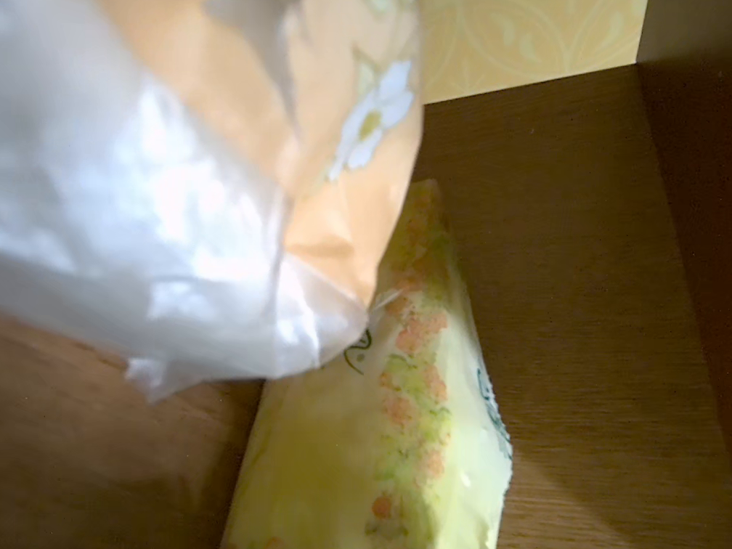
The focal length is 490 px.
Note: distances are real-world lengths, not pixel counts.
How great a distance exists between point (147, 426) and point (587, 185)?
23.1cm

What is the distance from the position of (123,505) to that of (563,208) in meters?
0.227

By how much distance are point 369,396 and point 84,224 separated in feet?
0.269

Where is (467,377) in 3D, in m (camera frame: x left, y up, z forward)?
(-0.026, -0.025, 0.126)

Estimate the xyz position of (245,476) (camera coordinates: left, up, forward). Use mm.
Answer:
(29, -46, 114)

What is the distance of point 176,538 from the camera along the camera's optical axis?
9.7 centimetres

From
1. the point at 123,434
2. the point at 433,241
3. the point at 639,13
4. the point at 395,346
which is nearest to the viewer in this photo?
the point at 123,434

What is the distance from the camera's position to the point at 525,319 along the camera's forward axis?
0.745 feet

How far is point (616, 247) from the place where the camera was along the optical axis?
0.231 meters

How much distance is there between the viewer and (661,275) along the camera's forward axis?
219 mm

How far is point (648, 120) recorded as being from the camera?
259 millimetres

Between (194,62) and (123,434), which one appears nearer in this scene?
(194,62)

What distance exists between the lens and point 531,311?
0.747ft

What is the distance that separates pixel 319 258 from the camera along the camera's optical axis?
0.064 m

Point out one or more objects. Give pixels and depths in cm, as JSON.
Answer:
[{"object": "yellow-green pack", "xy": [361, 489], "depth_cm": 9.9}]

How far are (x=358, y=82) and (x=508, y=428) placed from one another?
0.184m

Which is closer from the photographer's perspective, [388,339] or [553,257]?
[388,339]

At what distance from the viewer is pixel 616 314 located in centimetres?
21.7
